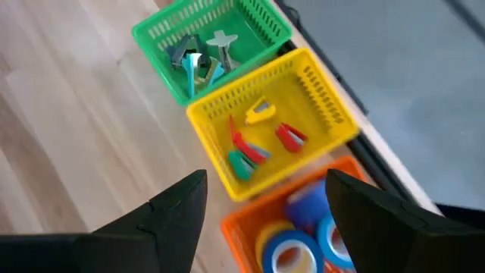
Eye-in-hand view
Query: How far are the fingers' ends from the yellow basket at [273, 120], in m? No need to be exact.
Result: 0.21
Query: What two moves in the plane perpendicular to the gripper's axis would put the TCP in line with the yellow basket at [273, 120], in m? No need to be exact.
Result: 0.02 right, then 0.04 down
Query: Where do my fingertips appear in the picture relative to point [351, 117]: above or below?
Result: below
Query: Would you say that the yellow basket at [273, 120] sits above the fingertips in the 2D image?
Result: yes
